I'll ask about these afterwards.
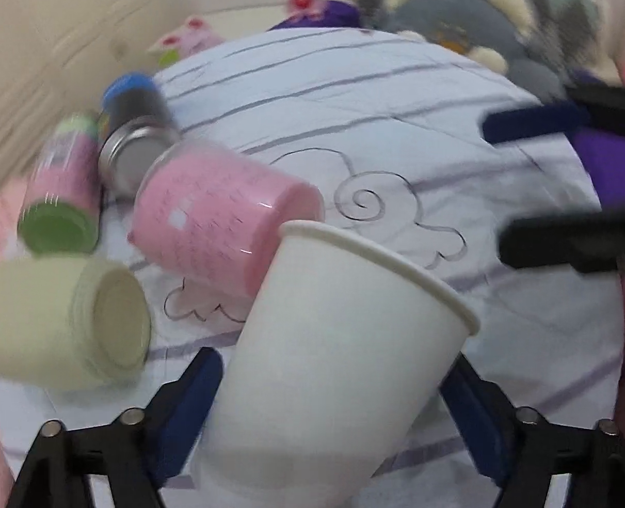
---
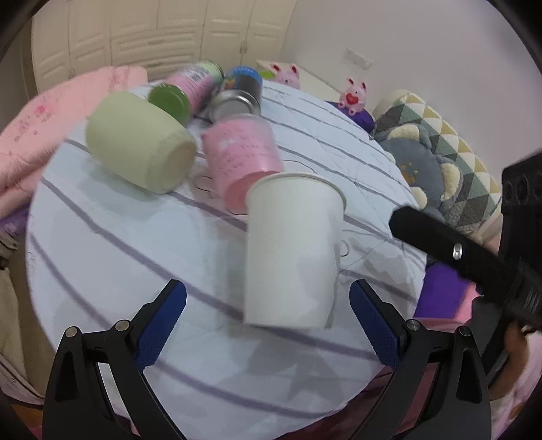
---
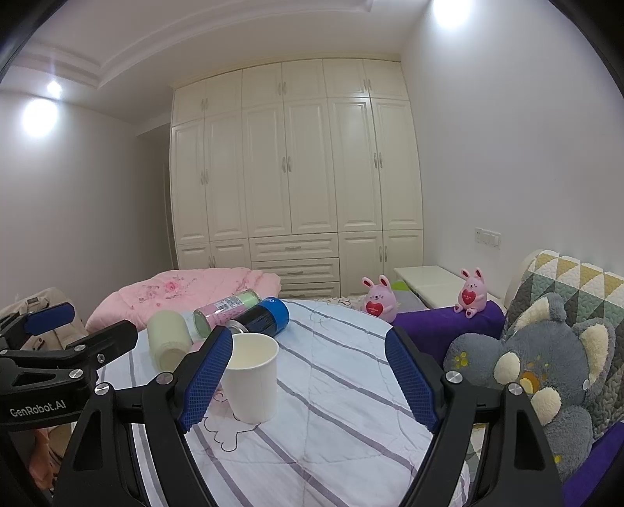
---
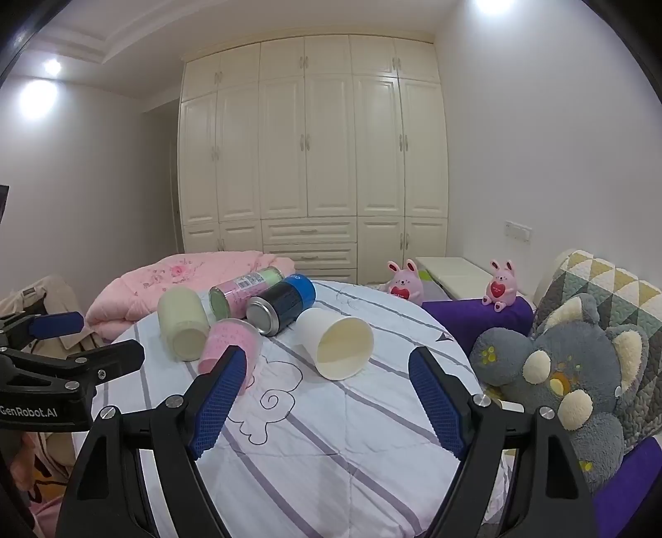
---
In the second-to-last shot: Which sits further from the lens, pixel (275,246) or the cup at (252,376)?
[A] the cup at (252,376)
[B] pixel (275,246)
[B]
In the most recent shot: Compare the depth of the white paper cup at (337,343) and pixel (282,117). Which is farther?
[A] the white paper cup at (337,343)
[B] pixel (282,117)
[B]
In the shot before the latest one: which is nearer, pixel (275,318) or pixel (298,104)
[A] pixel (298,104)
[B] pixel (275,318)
[B]
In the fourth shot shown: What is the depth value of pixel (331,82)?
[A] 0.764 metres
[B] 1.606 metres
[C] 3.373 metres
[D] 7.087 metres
[B]
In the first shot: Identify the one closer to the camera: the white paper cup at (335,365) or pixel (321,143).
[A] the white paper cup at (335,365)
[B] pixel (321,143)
[A]
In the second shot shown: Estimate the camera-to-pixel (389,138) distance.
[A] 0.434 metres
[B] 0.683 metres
[B]
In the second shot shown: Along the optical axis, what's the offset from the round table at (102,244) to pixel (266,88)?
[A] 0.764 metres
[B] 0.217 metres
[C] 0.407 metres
[B]
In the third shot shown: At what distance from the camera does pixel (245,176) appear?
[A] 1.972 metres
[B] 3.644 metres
[A]
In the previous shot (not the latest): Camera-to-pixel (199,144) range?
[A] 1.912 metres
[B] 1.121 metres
[A]
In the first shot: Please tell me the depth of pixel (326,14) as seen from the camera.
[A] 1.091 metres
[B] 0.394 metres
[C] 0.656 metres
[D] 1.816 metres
[C]
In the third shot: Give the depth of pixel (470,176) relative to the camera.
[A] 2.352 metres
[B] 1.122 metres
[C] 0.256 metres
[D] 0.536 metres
[B]
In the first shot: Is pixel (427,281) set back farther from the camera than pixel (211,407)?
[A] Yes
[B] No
[B]
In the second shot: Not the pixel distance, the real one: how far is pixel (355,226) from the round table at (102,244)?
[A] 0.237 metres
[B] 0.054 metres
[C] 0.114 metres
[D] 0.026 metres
[A]
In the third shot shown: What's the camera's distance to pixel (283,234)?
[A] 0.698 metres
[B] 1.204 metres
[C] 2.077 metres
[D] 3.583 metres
[C]
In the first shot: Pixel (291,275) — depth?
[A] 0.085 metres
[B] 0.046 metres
[A]
